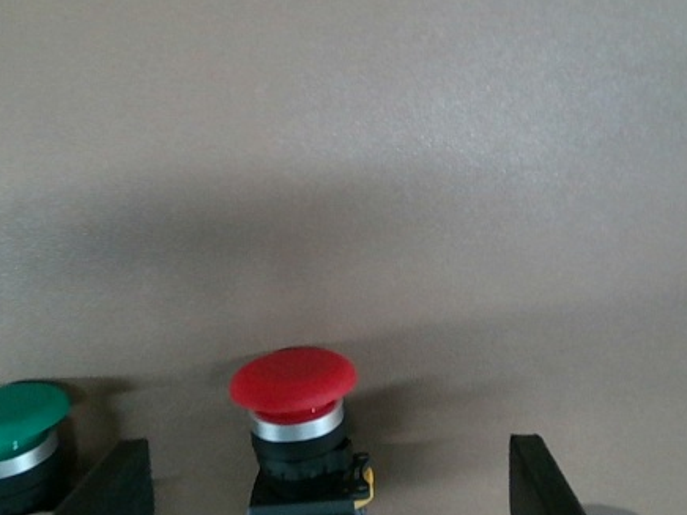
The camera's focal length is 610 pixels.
In this picture, the green-capped button at (0, 421) is left of the gripper or right?
left

Is the red button at (292, 385) on the left or right of the gripper as seen in the photo?
left

How far ahead, along the approach direction, is the red button at (292, 385) from the gripper fingers? [millimetres] Digits only.
19

After going 50 millimetres forward, am I still short of the green-capped button at (0, 421)? Answer yes or no.
no

